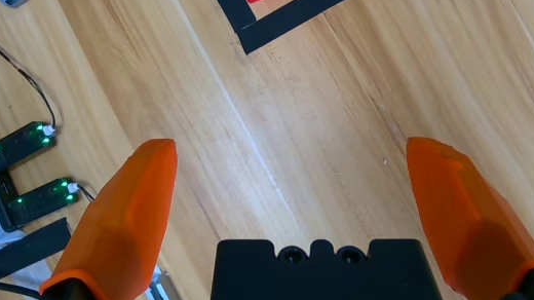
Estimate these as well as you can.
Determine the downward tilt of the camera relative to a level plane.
81 deg
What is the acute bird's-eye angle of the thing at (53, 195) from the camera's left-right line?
24 deg
